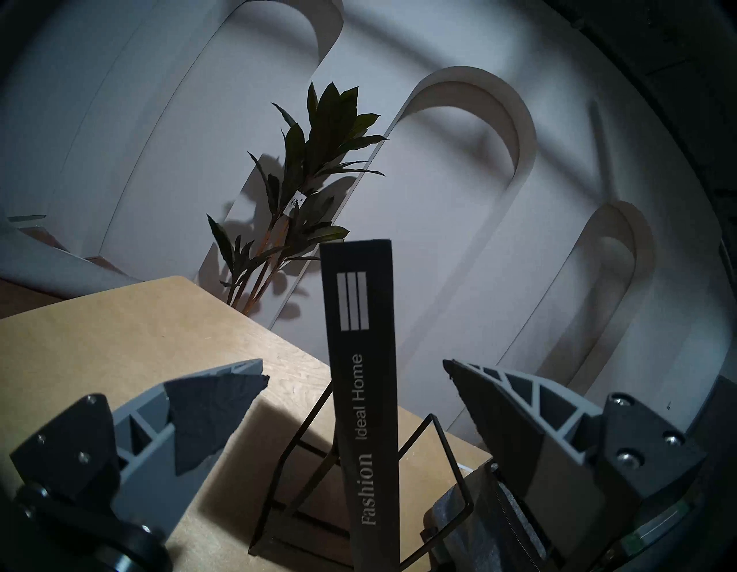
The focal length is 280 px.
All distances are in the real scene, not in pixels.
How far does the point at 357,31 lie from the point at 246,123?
0.802 meters

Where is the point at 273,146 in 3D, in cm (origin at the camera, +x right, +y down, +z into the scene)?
(-46.4, -71.8, 141.3)

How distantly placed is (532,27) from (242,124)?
1.860 meters

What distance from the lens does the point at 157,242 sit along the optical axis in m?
1.635

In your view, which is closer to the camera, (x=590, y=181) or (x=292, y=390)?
(x=292, y=390)

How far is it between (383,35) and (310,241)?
1.181m

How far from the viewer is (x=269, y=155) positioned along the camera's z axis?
141.4 centimetres

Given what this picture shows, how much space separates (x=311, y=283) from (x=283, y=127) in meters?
0.933

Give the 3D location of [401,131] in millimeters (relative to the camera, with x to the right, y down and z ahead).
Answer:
(231, -901, 1600)

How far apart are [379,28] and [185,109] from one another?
48.37 inches

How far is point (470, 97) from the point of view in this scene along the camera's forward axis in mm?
1573

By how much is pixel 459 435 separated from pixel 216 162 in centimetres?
244.0

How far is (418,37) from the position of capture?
132.7 cm

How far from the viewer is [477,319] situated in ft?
5.275

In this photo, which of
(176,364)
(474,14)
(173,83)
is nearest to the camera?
(176,364)

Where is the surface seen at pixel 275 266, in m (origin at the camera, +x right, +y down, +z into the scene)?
(-0.455, -0.091, 1.453)

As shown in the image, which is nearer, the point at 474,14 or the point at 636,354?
the point at 474,14

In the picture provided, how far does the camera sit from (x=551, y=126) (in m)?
1.434

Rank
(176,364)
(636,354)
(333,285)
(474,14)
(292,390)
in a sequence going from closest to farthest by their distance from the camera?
1. (333,285)
2. (176,364)
3. (292,390)
4. (474,14)
5. (636,354)

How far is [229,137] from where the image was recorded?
1.547 meters

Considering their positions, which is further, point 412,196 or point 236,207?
point 412,196

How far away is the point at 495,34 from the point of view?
4.366 ft

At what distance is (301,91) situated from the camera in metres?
1.521
